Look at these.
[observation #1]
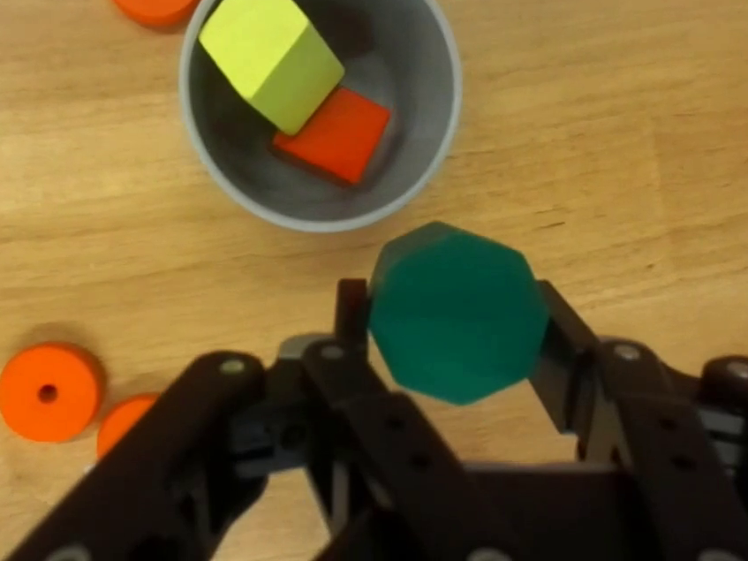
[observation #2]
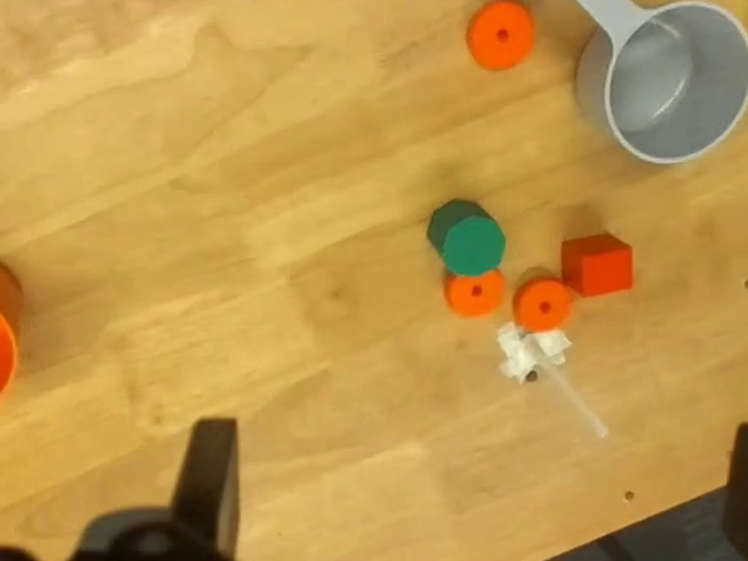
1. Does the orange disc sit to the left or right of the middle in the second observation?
Right.
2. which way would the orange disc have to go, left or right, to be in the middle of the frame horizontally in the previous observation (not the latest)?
Right.
